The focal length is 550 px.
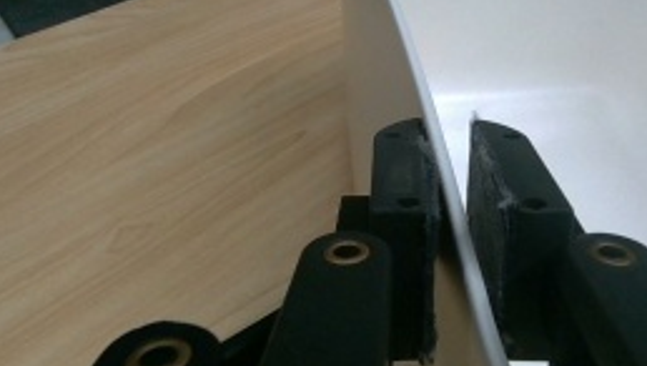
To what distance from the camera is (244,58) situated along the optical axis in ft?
1.158

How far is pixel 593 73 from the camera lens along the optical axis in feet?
0.948

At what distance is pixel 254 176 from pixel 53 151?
0.355 feet

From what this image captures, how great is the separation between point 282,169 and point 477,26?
5.06 inches

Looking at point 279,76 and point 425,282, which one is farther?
point 279,76

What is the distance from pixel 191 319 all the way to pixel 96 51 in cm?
21.0

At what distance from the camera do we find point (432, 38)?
11.18 inches

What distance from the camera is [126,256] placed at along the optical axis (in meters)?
0.258

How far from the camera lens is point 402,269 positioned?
3.07 inches

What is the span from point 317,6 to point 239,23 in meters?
0.058

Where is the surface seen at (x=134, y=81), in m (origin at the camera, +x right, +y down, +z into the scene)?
(-0.112, -0.062, 0.341)

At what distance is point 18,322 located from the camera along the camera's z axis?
0.788 feet

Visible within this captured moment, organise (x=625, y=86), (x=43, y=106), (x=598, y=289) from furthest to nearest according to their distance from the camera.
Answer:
(x=43, y=106)
(x=625, y=86)
(x=598, y=289)

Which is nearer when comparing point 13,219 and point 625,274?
point 625,274

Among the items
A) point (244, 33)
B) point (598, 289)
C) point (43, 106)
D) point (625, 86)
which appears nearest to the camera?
point (598, 289)

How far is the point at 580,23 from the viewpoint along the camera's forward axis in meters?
0.276

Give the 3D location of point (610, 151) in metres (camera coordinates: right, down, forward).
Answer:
(0.151, -0.016, 0.269)

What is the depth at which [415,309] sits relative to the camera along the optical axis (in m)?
0.079

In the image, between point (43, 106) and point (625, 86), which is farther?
point (43, 106)

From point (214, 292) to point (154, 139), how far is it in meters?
0.105

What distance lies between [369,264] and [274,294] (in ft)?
0.578

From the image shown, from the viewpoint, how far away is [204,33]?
373mm

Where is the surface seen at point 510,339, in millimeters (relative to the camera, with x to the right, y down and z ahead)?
(27, 23, 78)
